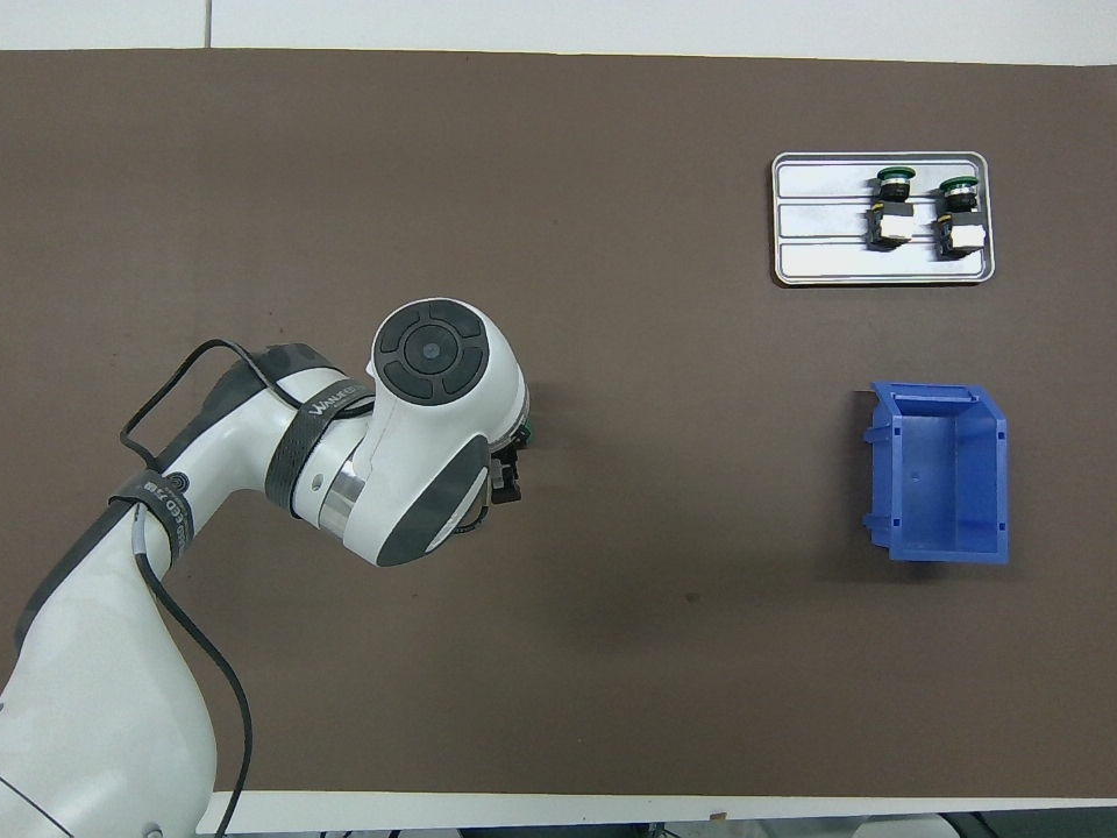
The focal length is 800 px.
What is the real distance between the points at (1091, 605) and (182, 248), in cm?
104.4
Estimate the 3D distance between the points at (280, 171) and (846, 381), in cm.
65.6
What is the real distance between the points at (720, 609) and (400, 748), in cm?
36.1
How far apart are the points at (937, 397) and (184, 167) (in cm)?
84.2
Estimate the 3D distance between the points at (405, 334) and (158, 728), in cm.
24.2
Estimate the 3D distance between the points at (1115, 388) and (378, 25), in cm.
89.4
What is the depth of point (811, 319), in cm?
86.3
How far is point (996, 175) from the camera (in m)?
0.880
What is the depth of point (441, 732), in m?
0.820
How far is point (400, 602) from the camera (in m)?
0.836
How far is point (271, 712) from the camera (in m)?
0.819
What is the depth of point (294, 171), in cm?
87.7
